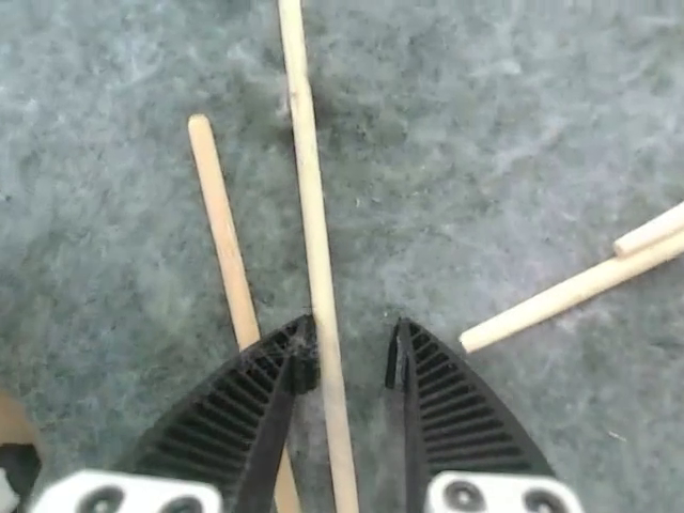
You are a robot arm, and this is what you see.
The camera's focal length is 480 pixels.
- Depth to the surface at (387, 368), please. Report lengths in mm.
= 148
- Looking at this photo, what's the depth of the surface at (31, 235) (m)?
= 0.155
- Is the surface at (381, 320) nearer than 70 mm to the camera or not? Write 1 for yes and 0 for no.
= 0
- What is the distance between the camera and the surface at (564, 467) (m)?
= 0.144
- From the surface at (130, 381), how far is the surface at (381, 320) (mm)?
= 80
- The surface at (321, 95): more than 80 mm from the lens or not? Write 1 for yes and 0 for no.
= 1
